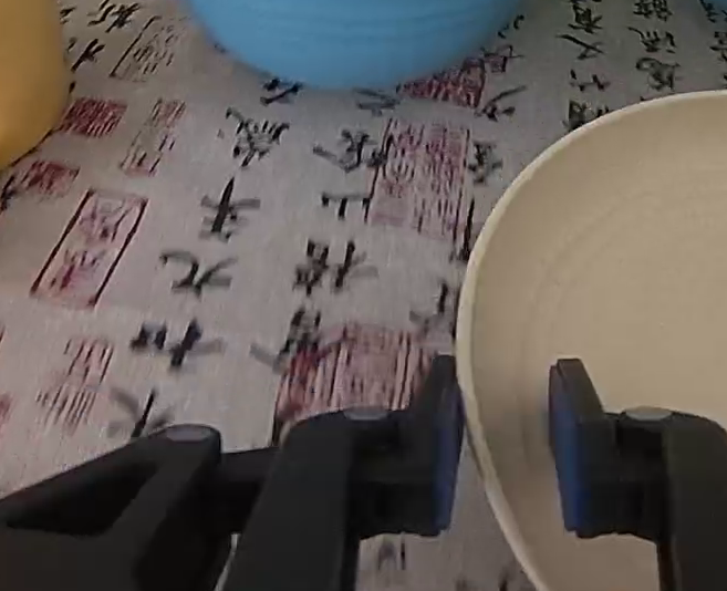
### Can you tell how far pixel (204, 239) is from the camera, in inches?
9.5in

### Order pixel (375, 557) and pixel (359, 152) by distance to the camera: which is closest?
pixel (375, 557)

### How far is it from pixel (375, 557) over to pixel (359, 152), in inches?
5.3in

